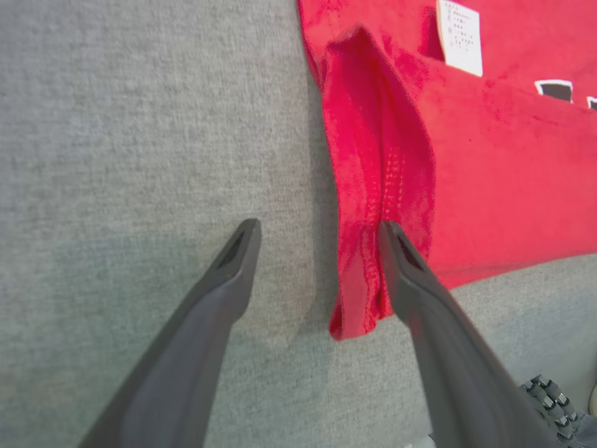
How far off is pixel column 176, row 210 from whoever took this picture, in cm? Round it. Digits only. 10
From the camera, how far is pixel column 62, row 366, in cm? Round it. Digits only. 9
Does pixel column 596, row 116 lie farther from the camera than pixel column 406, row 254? yes
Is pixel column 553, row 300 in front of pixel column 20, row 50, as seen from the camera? no
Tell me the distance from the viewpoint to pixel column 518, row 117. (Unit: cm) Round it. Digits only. 15
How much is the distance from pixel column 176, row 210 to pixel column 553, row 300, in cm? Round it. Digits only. 22
